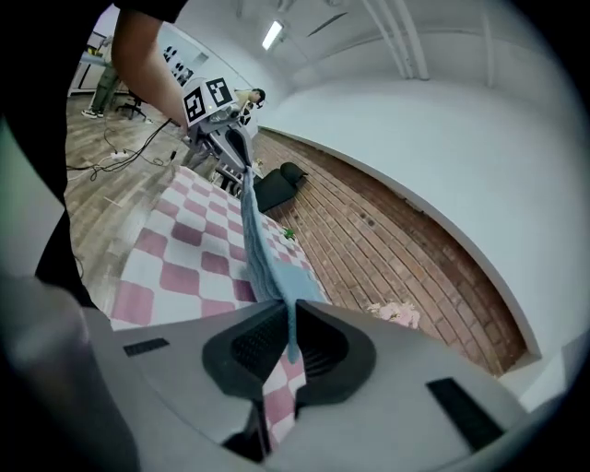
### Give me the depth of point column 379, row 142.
29.0 in

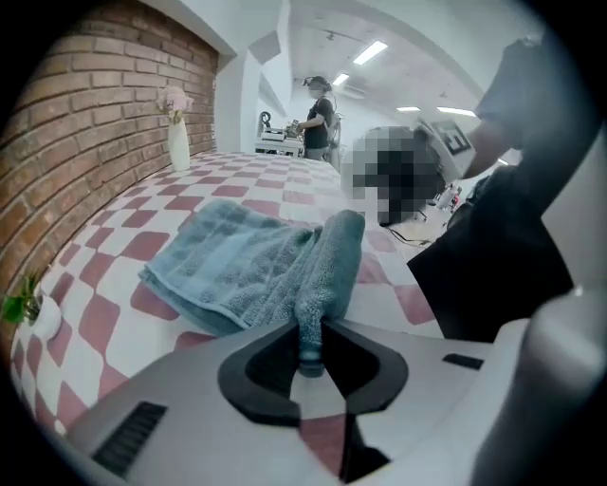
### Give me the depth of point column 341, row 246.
5.2 in

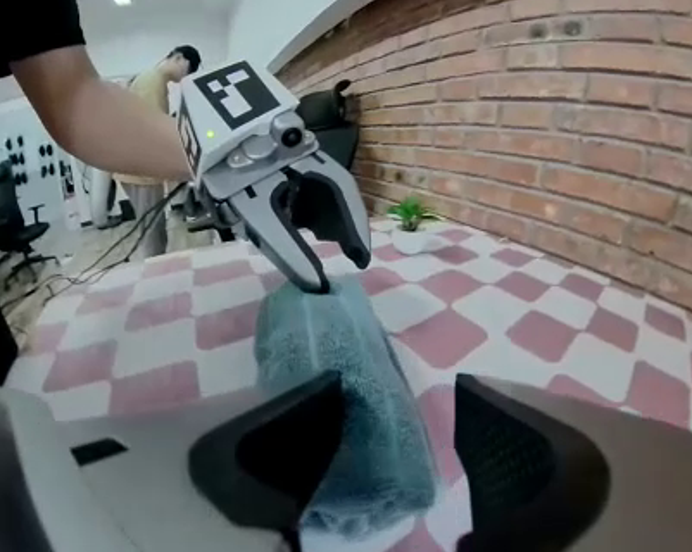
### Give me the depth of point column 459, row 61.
17.8 in

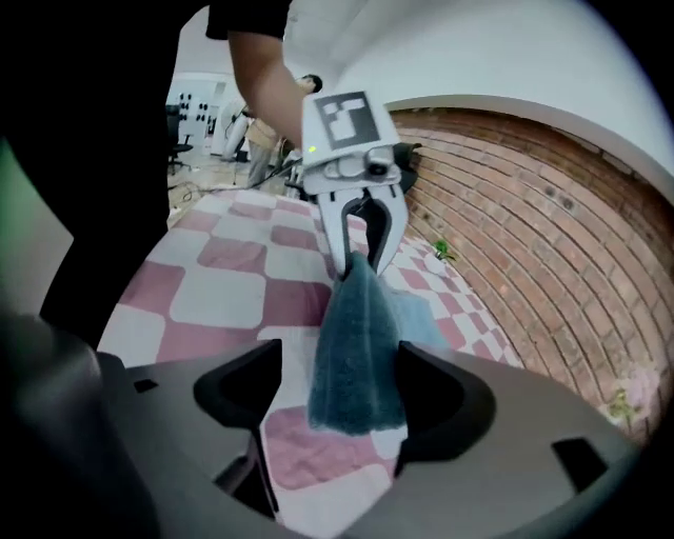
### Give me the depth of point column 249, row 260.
7.5 in

